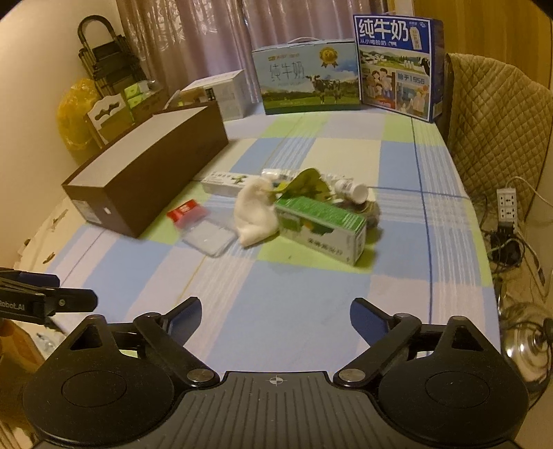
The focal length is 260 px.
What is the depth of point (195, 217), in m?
0.397
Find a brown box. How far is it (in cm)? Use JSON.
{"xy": [123, 186], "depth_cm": 35.7}
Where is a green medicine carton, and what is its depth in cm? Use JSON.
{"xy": [335, 231], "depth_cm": 27.2}
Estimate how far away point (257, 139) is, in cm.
57.5
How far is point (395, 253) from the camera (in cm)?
29.3
